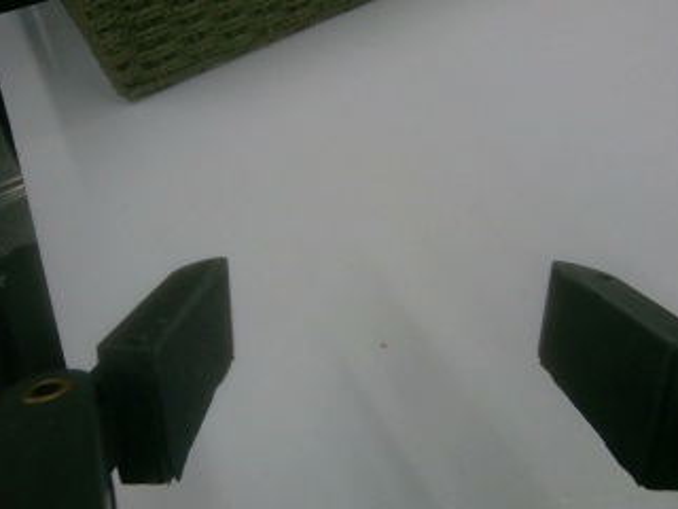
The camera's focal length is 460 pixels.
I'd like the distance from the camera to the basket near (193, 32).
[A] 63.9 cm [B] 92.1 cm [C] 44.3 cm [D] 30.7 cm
[D]
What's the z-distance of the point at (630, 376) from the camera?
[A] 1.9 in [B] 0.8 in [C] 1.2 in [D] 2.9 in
[D]
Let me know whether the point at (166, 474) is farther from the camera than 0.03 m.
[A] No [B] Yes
[B]
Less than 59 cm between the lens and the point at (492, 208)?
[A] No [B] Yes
[B]
